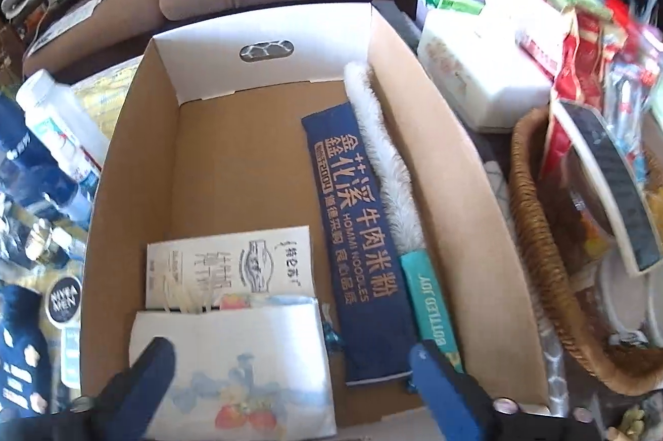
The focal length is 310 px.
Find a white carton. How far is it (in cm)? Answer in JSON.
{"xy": [240, 266], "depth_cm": 22.0}
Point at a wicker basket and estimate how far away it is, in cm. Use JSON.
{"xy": [549, 271], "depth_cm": 17.2}
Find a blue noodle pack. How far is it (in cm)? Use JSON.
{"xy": [357, 240], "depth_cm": 25.0}
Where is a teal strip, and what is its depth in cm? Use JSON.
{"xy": [432, 311], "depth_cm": 21.9}
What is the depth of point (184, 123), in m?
0.339
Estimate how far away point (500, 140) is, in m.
0.295
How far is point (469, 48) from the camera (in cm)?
25.1
